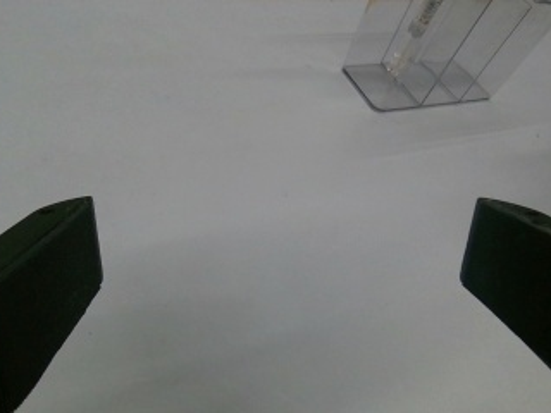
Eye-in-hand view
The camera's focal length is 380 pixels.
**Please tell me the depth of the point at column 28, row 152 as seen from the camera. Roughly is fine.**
20 centimetres

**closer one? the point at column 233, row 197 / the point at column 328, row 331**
the point at column 328, row 331

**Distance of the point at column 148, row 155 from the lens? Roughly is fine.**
22 centimetres

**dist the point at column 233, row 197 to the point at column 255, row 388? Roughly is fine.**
10 centimetres

